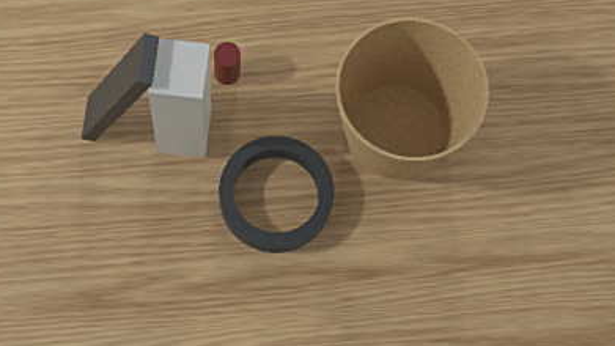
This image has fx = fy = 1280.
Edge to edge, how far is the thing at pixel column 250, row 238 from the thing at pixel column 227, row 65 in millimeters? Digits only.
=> 65
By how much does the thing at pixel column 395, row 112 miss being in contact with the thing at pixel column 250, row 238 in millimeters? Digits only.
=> 26
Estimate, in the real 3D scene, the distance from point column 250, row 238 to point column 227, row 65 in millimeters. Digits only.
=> 155
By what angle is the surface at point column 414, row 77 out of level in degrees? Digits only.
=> 80
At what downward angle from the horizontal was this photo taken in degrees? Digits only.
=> 72
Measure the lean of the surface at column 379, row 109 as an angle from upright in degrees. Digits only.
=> 90
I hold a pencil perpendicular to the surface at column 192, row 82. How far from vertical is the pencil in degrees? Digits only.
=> 0
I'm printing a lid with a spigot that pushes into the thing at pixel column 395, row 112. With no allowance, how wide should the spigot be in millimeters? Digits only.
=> 121
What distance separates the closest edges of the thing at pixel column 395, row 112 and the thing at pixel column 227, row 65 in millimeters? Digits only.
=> 96
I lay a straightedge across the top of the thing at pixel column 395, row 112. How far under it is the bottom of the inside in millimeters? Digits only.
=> 104
